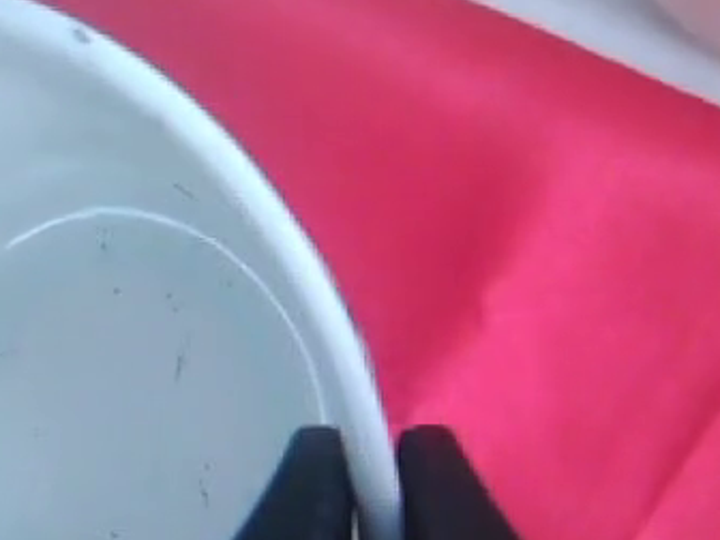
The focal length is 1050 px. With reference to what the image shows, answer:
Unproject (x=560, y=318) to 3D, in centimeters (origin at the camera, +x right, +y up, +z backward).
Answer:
(4.1, -1.0, -21.6)

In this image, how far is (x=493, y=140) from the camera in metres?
0.224

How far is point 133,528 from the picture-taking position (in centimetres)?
14.6

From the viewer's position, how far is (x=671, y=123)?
0.212 meters

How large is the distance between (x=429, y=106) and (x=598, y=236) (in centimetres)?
4.7

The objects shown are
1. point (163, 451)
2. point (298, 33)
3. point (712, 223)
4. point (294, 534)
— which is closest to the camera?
point (294, 534)

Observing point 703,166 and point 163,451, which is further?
point 703,166

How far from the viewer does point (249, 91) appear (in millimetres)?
245

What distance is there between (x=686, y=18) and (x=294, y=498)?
0.493 ft

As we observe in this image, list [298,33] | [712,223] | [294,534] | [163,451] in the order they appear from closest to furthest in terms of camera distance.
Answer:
[294,534] → [163,451] → [712,223] → [298,33]

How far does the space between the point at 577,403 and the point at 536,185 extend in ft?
0.149

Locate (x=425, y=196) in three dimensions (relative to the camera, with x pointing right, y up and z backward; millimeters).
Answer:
(14, 16, -227)

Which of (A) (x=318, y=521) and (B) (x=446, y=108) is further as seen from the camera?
(B) (x=446, y=108)

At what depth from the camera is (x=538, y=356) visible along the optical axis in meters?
0.217

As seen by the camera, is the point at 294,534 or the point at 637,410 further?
the point at 637,410

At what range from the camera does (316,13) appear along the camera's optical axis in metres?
0.242

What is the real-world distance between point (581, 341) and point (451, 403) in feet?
0.098

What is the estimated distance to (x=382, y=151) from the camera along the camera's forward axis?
23.1 centimetres

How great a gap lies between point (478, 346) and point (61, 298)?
0.098m

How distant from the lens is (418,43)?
233mm

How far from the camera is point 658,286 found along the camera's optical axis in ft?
0.690

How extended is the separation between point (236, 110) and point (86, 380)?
11.1cm

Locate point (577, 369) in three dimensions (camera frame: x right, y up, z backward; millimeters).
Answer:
(44, -20, -214)
